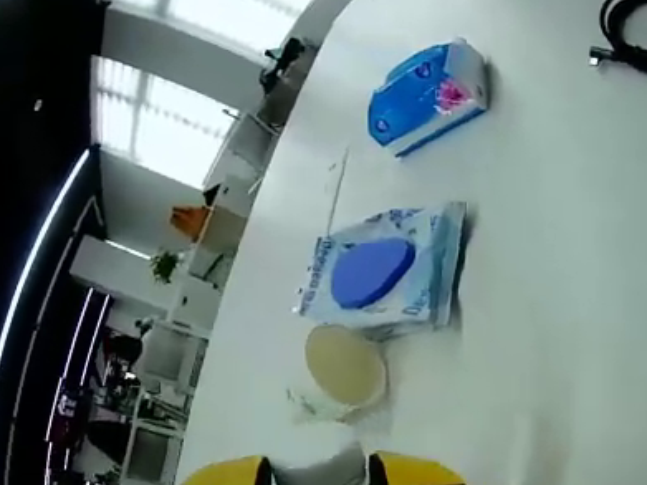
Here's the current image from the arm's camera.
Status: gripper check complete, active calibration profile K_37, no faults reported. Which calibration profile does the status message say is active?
K_37
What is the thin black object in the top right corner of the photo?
It is a black cable with a connector on its end.
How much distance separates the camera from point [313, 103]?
41.8 in
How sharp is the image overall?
Soft and slightly blurry
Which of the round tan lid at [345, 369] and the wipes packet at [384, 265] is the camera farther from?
The wipes packet
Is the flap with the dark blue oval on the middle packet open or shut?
The dark blue oval flap is shut.
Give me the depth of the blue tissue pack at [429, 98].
12.8 in
